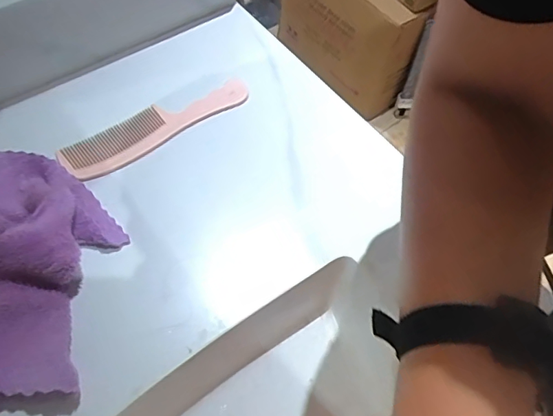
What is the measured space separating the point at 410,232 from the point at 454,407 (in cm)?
9.9

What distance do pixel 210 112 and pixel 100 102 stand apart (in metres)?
0.133

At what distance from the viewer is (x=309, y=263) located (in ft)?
1.488

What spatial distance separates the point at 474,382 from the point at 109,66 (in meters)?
0.493

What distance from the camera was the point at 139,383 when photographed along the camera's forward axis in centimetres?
38.7

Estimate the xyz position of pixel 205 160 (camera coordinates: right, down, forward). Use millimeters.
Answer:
(-76, -50, 517)

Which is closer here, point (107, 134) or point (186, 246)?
point (186, 246)

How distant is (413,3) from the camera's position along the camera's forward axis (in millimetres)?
1278

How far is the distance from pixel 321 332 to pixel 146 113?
0.968 feet

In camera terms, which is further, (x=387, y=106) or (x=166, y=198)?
(x=387, y=106)

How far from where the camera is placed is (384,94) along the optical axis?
150.7 cm

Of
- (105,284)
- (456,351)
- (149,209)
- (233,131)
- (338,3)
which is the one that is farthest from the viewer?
(338,3)

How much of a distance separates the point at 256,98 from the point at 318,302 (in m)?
0.237

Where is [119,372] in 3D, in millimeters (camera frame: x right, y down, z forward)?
(-126, 132, 390)

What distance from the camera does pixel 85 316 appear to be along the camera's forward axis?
1.344 feet

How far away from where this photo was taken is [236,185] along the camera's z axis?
0.515 meters

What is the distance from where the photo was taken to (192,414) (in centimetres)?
44.6

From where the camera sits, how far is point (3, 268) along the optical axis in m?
0.382

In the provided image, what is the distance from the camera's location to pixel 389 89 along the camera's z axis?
148.6cm

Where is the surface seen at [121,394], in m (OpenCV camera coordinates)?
(-0.122, 0.146, 0.382)

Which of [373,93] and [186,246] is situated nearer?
[186,246]

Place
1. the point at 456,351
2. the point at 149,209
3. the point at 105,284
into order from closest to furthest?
the point at 456,351, the point at 105,284, the point at 149,209

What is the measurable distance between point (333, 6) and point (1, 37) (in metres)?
1.150
